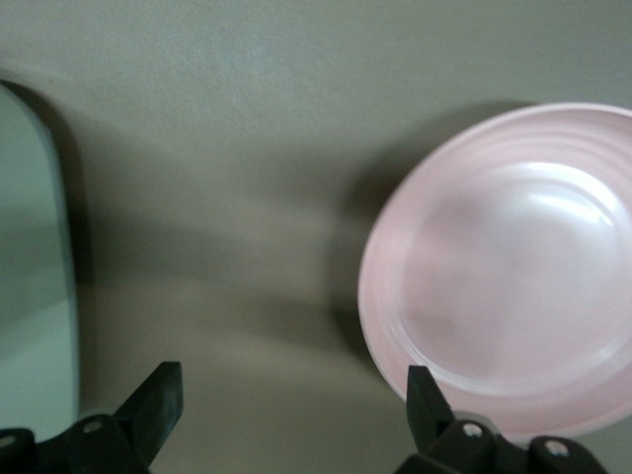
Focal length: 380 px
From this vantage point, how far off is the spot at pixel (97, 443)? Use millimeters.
Around 97 millimeters.

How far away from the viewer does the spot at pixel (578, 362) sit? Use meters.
0.244 meters.

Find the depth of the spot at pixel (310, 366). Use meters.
Roughly 0.254 meters.

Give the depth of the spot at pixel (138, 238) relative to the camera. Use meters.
About 0.230 meters.

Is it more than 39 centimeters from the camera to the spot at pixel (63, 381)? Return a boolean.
False

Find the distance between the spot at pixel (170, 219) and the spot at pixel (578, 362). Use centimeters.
Roughly 27.1 centimeters in a straight line.

